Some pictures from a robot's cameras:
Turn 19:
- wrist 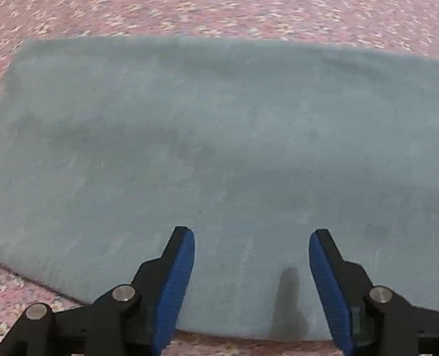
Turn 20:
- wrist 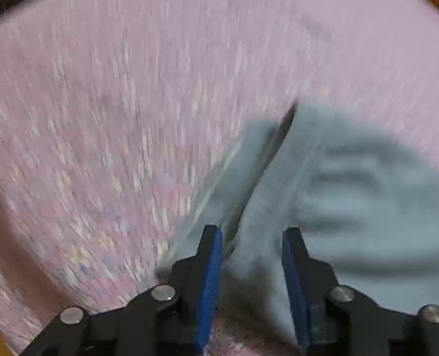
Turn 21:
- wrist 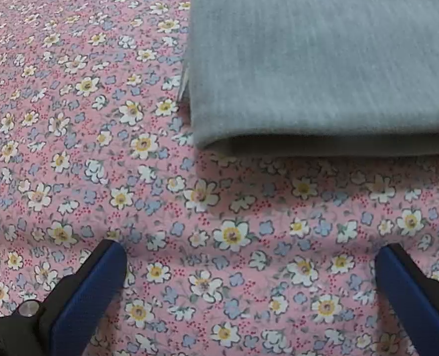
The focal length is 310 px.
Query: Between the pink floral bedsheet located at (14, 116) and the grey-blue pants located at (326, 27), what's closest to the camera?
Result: The grey-blue pants
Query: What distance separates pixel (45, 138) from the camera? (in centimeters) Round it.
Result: Around 13 cm
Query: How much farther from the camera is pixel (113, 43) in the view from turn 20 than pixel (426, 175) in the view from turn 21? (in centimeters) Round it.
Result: 11 cm
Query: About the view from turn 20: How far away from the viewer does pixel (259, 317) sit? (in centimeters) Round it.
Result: Around 15 cm
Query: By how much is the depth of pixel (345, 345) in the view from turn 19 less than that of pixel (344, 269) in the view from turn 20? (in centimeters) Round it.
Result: 11 cm
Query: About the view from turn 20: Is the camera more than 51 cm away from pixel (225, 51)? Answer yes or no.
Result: No
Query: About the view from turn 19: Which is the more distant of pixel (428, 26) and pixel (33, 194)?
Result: Pixel (428, 26)
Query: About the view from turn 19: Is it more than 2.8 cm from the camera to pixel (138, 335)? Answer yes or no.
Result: Yes
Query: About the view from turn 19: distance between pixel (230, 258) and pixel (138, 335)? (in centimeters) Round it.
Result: Around 7 cm
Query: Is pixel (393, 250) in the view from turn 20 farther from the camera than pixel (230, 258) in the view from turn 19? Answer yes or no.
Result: Yes
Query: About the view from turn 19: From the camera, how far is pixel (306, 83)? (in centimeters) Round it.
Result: Around 18 cm
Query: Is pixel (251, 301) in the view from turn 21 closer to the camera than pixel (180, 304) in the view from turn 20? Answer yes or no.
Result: No
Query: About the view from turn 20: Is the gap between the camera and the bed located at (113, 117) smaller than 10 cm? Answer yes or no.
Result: No
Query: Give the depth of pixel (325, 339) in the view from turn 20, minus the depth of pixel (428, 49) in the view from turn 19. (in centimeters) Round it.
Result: -15 cm
